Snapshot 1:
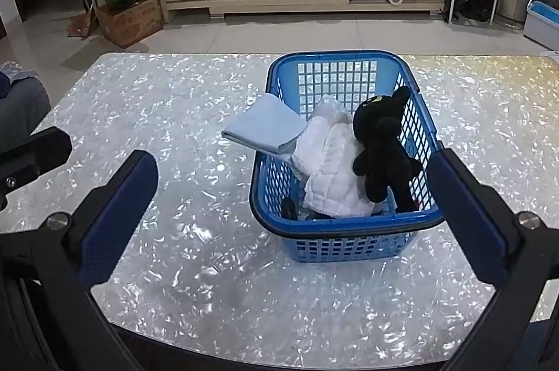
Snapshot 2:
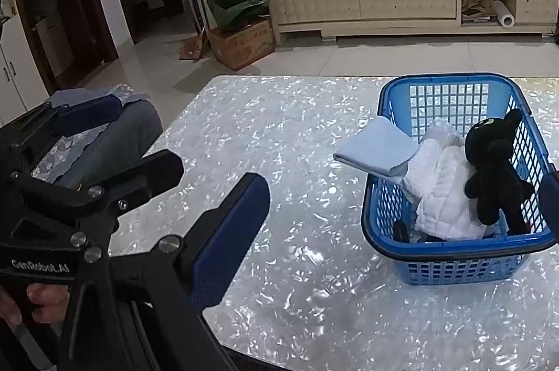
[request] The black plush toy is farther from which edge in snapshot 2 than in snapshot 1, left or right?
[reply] Left
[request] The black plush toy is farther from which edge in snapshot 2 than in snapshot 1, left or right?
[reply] Left
